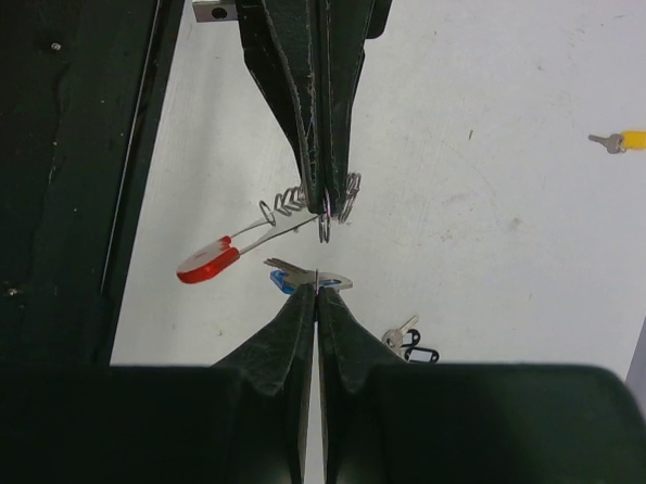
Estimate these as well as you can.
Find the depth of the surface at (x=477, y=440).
3.0 cm

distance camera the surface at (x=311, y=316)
11.6 cm

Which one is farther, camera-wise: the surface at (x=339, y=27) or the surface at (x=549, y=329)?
the surface at (x=549, y=329)

